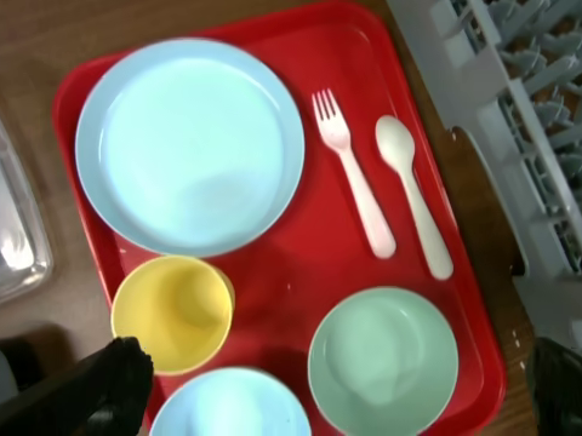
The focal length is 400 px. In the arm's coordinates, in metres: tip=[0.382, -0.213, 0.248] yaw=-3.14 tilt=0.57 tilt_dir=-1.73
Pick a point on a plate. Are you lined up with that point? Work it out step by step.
Plate: pixel (190, 145)
Where the gripper would land: (307, 286)
Offset right in the image ≈ -0.104 m
Offset up in the image ≈ 0.121 m
Image right, in the arm's axes = (cos(yaw), sin(yaw)) = (cos(-3.14), sin(-3.14)) = (-1.000, -0.002)
Image up, in the arm's axes = (-sin(yaw), cos(yaw)) = (0.002, -1.000)
Move = offset right × image right + offset up × image up = -0.104 × (-1.000, -0.002) + 0.121 × (0.002, -1.000) = (0.104, -0.121) m
Target = tip + move = (0.382, -0.213) + (0.104, -0.121) = (0.486, -0.334) m
Length of the move = √(0.104² + (-0.121)²) = 0.160 m
Lined up (within 0.02 m)? 0.160 ≥ 0.02, so no
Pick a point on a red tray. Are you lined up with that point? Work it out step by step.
Red tray: pixel (278, 291)
Where the gripper would land: (307, 286)
Offset right in the image ≈ -0.025 m
Offset up in the image ≈ -0.004 m
Image right, in the arm's axes = (cos(yaw), sin(yaw)) = (cos(-3.14), sin(-3.14)) = (-1.000, -0.002)
Image up, in the arm's axes = (-sin(yaw), cos(yaw)) = (0.002, -1.000)
Move = offset right × image right + offset up × image up = -0.025 × (-1.000, -0.002) + (-0.004) × (0.002, -1.000) = (0.025, 0.004) m
Target = tip + move = (0.382, -0.213) + (0.025, 0.004) = (0.407, -0.209) m
Length of the move = √(0.025² + 0.004²) = 0.025 m
Lined up (within 0.02 m)? 0.025 ≥ 0.02, so no
